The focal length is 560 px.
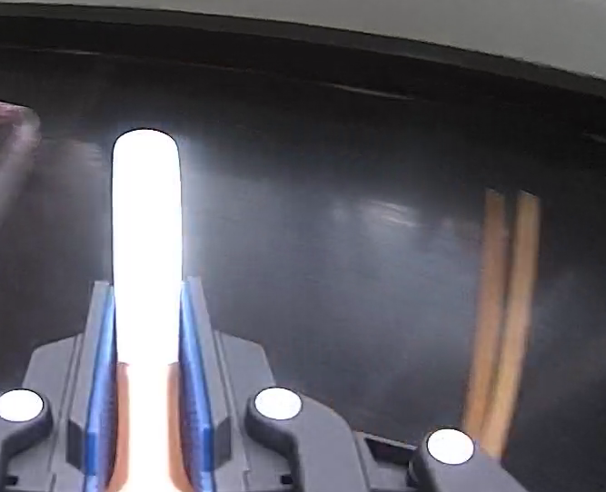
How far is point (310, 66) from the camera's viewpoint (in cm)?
39.9

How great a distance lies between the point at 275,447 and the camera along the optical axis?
79 millimetres

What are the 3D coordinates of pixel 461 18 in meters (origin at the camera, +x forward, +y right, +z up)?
(0.346, 0.114, 0.146)

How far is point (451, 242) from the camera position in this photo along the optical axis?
34.6cm

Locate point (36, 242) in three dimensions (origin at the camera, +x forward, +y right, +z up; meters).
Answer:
(0.347, -0.178, -0.001)

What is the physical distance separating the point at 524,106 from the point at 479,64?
4.9 centimetres

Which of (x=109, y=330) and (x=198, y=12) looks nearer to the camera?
(x=109, y=330)

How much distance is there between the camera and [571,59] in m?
0.348

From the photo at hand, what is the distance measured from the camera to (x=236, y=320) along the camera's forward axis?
1.063 feet

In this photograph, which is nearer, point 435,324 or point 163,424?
point 163,424

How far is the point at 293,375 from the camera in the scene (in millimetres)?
309

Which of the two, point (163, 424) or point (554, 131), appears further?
point (554, 131)

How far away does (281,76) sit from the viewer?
0.411 metres

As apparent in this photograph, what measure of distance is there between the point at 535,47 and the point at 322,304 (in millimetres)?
226

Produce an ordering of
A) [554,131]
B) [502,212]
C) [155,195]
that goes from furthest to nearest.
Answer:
[554,131] > [502,212] > [155,195]

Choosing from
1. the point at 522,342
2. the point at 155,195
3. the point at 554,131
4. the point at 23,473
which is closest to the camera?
the point at 23,473

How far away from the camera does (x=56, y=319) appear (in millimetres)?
322

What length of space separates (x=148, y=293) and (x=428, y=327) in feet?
0.767

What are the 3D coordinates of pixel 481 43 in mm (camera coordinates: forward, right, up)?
(359, 132, 133)

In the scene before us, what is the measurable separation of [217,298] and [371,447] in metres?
0.257

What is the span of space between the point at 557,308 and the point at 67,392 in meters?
0.313

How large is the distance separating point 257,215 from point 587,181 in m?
0.239

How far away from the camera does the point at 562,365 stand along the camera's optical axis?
307mm
